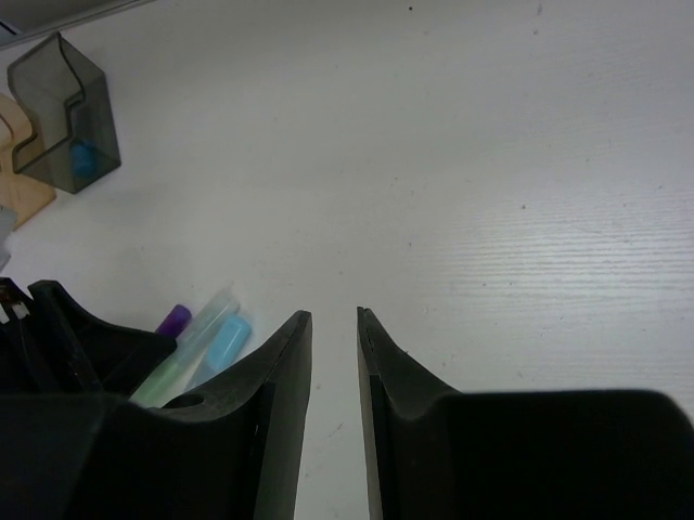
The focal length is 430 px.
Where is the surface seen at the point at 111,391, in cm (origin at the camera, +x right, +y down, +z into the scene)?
(-17.0, 9.2, 30.3)

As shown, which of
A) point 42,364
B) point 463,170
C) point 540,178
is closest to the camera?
point 42,364

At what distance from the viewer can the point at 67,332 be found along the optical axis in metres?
0.27

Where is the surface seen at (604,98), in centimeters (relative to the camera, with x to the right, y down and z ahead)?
(18.8, -12.1, 31.1)

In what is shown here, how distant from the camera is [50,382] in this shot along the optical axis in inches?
10.35

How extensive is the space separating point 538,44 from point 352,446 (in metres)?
0.34

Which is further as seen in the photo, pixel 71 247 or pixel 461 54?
pixel 71 247

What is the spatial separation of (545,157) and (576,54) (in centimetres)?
8.9

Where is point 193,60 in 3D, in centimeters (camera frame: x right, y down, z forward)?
(-17.4, -22.7, 47.6)

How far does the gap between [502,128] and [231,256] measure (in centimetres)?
25.2

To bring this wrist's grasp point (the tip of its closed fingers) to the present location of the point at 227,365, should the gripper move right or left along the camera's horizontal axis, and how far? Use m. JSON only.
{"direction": "left", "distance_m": 0.094}

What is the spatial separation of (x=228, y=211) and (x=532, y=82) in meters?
0.28

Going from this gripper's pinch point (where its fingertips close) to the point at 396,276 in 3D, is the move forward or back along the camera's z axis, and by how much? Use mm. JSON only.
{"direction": "forward", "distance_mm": 180}

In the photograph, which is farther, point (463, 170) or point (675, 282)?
point (463, 170)

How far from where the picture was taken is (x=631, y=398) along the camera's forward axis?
0.03 meters

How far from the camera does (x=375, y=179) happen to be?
357 mm

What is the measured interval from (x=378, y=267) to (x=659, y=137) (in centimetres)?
21.6

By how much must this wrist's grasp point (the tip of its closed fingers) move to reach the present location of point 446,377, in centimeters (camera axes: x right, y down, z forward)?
(7.3, 6.0, 14.8)

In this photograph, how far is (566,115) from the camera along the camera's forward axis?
0.32 m

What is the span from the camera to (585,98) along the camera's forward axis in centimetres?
31.6

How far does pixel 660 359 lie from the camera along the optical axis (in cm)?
25.8

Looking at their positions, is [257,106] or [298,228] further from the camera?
[257,106]

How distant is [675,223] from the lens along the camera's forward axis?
275 millimetres

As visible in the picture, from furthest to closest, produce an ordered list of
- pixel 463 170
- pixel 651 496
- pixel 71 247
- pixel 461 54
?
pixel 71 247
pixel 461 54
pixel 463 170
pixel 651 496

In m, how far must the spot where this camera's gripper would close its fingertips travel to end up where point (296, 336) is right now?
0.03

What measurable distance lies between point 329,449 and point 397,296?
0.402ft

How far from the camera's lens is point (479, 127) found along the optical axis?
338 millimetres
